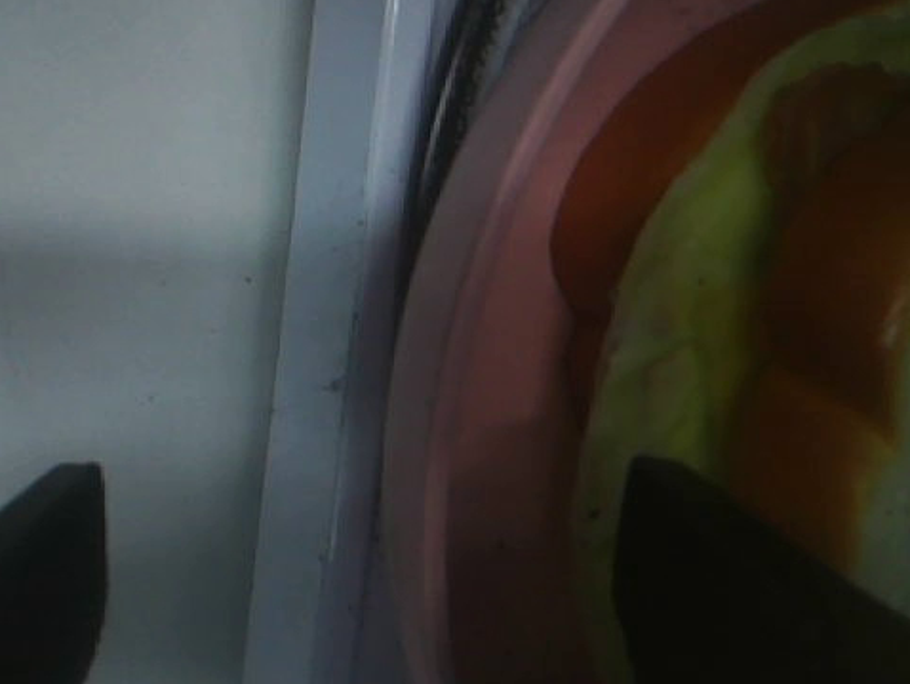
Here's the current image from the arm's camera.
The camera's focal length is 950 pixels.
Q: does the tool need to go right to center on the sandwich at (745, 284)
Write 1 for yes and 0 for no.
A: 1
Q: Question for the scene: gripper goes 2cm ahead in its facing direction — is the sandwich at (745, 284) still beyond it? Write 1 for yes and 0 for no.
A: 1
